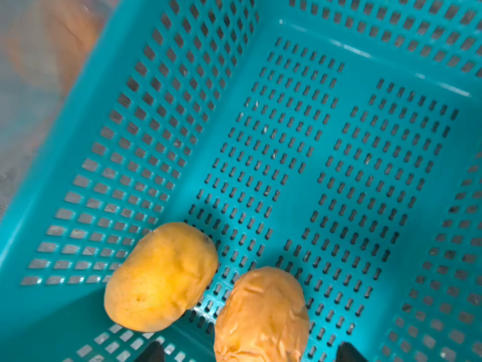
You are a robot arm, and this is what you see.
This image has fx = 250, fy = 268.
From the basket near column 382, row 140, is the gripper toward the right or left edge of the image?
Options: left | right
left
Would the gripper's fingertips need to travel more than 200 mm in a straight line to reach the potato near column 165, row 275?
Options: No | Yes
No
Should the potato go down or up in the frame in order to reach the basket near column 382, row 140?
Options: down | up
up
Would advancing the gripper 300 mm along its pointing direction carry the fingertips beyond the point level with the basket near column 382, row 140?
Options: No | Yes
Yes
